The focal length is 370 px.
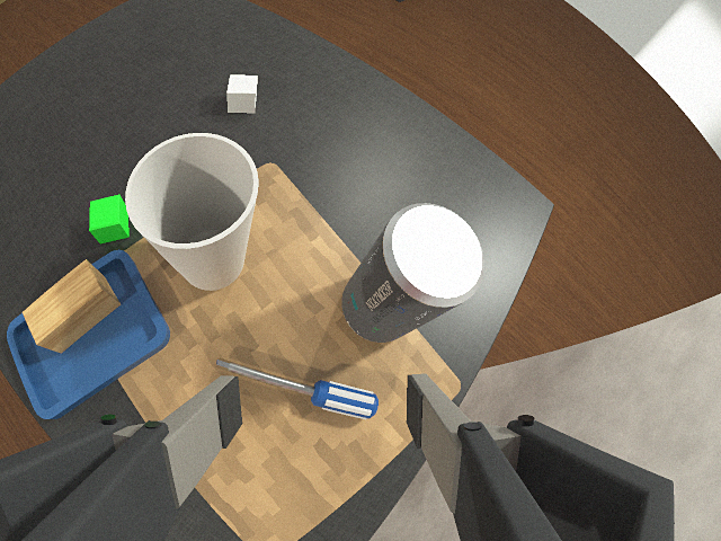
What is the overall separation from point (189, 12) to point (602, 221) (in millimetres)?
1780

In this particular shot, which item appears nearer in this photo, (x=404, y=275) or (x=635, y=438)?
(x=404, y=275)

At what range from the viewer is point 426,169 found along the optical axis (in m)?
0.390

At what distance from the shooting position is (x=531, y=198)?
0.419m

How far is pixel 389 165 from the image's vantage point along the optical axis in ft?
1.242

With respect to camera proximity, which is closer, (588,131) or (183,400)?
(183,400)

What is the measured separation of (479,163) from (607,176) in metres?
1.769

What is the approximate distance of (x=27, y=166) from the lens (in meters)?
0.273

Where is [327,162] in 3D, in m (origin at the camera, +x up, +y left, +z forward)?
(0.108, 0.033, 0.360)

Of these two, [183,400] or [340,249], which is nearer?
[183,400]

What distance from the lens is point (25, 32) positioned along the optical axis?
110.1 cm

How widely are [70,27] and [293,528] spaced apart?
87.59 inches

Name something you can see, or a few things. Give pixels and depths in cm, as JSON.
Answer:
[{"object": "can", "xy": [414, 273], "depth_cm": 19.9}, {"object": "block", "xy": [70, 308], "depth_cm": 20.9}, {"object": "cup", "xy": [196, 205], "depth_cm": 26.6}, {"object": "screwdriver", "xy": [320, 393], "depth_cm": 26.0}, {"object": "tray", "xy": [94, 349], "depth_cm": 24.0}]

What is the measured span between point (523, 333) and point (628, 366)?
0.733 meters

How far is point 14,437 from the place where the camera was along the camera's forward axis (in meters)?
0.637

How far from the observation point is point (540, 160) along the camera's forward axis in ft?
4.958

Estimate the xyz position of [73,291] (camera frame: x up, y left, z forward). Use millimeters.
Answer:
(-15, 210, 214)

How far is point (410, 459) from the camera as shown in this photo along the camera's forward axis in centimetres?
27.8
